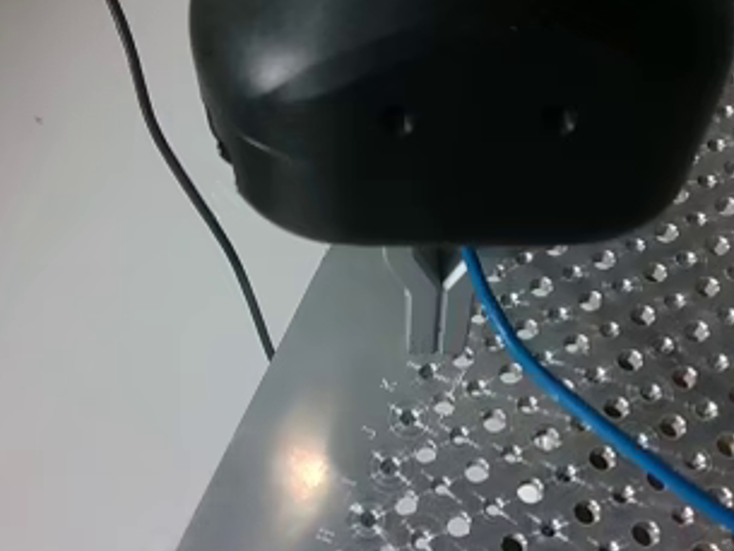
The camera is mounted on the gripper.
depth at pixel (576,318) (mm) = 288
pixel (643,234) distance from viewpoint (mm) = 302
farther item, pixel (431,424) vs pixel (51,152) = pixel (51,152)
pixel (569,535) depth estimate (mm) = 250
